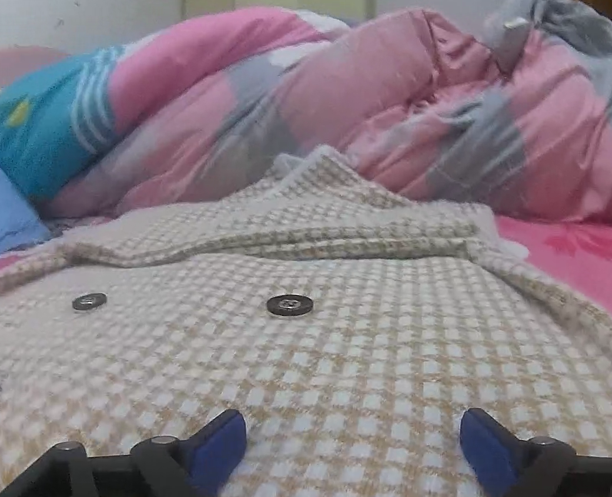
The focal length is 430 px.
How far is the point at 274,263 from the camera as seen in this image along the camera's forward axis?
0.33m

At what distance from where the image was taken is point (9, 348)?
22.1cm

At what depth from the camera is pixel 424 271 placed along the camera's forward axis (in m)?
0.32

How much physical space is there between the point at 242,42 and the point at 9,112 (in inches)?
18.12

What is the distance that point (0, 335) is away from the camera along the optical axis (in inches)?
9.51

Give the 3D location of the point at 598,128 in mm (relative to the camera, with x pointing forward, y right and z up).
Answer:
(500, 396, 184)

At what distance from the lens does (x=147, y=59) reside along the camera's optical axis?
652mm

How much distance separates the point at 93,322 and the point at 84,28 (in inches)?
73.60

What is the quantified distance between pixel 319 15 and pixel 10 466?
85.6 centimetres

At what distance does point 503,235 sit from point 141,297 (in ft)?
1.24

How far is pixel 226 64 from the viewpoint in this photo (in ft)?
2.27

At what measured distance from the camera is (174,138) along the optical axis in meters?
0.65

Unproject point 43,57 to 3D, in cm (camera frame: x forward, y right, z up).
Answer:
(133.4, -99.8, 75.4)

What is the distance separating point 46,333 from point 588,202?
1.998 ft

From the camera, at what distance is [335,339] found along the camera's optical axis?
0.696 ft

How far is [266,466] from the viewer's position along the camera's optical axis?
0.418 ft

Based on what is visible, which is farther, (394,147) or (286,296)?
(394,147)

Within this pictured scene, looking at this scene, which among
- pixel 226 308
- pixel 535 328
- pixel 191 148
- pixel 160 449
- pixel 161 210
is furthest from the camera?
pixel 191 148

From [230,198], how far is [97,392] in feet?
1.48

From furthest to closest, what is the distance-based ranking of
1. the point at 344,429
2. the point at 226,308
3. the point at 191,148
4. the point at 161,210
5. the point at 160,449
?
the point at 191,148
the point at 161,210
the point at 226,308
the point at 344,429
the point at 160,449

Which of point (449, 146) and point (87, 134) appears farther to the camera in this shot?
point (87, 134)

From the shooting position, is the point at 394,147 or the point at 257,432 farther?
the point at 394,147

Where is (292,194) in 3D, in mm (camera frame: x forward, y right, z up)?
(554, -18, 69)
